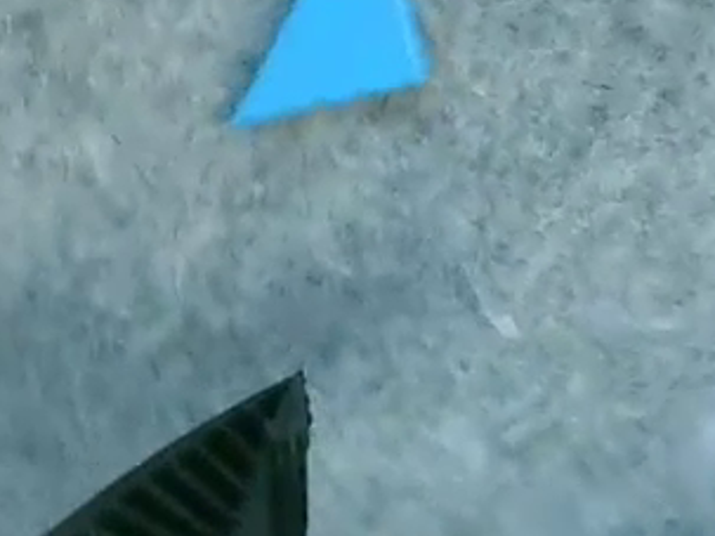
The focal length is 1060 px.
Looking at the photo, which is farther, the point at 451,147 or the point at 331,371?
the point at 331,371

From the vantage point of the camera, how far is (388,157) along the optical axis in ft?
0.606

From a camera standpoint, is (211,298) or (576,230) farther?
(211,298)

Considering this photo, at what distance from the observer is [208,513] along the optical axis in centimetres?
10.3

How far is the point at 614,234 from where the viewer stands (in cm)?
18.2

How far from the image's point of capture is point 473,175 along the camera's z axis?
0.600 feet

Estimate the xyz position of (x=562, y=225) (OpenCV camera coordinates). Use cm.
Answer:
(3.5, -0.7, 18.3)

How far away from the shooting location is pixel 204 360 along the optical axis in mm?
211

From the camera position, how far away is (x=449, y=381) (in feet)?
0.657

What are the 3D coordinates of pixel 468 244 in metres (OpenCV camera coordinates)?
(0.020, -0.004, 0.188)

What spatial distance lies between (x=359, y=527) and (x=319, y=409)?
28mm

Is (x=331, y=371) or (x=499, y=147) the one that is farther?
(x=331, y=371)

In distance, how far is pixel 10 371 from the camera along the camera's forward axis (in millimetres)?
223

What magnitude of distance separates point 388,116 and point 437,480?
0.241 feet

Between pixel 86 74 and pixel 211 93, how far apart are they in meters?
0.024

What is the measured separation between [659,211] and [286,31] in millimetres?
69

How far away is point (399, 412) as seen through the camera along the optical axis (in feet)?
0.674
